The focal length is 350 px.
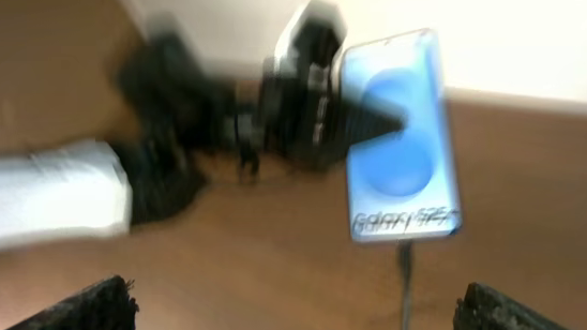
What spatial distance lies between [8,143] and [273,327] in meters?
0.72

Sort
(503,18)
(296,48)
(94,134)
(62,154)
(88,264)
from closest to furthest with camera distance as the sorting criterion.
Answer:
(62,154)
(296,48)
(503,18)
(88,264)
(94,134)

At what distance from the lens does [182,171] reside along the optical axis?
296 mm

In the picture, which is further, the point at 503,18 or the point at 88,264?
the point at 88,264

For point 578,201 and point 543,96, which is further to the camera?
point 543,96

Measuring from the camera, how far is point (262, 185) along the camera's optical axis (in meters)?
0.64

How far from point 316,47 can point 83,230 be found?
24.0 centimetres

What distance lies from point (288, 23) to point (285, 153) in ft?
1.88

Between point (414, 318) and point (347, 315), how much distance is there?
3.34 inches

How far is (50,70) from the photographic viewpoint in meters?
0.80

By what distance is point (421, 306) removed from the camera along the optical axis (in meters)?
0.44

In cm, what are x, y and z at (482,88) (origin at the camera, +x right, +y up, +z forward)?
(35.3, 14.3, 64.2)

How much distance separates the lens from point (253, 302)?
0.51 metres

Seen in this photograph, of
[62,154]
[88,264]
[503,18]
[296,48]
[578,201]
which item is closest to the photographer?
[62,154]

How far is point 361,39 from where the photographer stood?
703mm

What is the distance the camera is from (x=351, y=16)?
67.2 centimetres

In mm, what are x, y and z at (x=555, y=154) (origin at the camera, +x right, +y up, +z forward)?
(400, 16, 521)

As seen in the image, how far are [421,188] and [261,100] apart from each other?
0.14 metres

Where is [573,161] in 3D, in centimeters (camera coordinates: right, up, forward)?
(41.7, 0.6, 50.7)

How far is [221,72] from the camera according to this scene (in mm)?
941

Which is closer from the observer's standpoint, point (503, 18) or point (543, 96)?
point (503, 18)

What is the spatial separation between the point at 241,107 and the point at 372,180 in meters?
0.12

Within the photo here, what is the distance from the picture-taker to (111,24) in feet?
2.95
